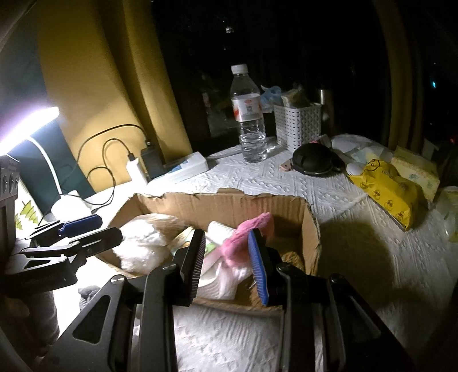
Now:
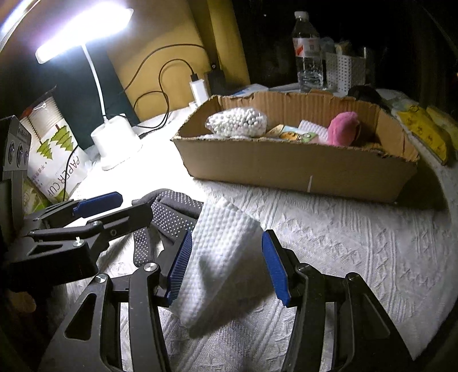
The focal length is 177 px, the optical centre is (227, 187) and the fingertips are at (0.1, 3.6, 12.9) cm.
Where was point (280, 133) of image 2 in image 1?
[183, 242]
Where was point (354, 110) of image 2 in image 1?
[271, 206]
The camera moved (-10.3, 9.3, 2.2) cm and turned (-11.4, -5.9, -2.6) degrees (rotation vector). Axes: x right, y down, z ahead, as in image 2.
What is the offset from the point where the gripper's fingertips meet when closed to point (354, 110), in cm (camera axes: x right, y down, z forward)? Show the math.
In image 1: (271, 206)
Lens distortion: too large to triangulate
Depth ≈ 18.1 cm
Right of the camera ≈ 17.9 cm
Down from the camera ≈ -10.8 cm
Offset = (right, down, depth) - fingertips = (17.9, -10.8, 18.1) - (0.1, 3.6, 12.9) = (17.8, -14.4, 5.2) cm
Is that point where the fingertips would close? no
